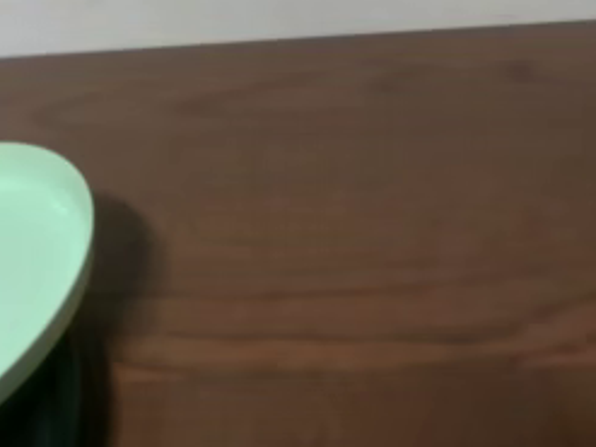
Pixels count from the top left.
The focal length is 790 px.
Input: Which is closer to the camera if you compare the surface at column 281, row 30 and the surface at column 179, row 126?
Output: surface at column 179, row 126
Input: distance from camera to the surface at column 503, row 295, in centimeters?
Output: 35.8
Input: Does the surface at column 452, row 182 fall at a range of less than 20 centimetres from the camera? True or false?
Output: False
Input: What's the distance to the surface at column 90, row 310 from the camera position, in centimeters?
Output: 38.3
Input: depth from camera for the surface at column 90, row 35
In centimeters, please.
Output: 63.2
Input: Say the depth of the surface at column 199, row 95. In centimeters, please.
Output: 55.3
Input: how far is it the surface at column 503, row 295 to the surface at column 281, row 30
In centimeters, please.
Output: 33.6
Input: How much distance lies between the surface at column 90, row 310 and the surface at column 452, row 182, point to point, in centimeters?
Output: 20.1
